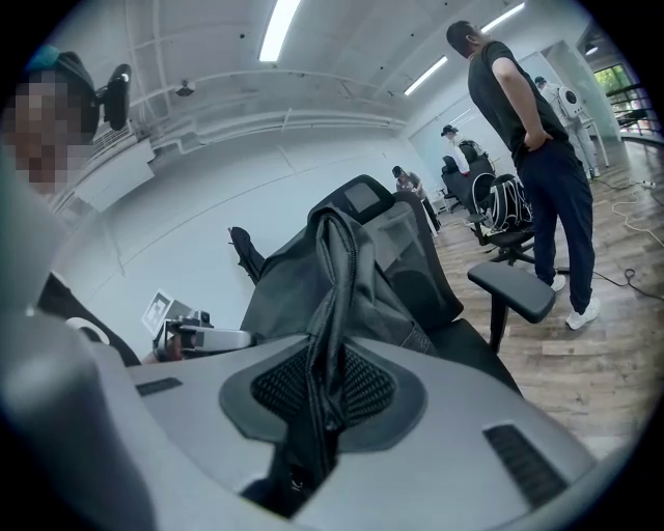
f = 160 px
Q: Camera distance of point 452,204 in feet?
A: 11.0
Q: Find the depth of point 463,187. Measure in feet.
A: 3.5
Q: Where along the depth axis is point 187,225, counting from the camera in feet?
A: 4.6
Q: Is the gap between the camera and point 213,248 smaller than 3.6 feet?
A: no
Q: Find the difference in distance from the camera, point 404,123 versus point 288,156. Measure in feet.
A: 3.7
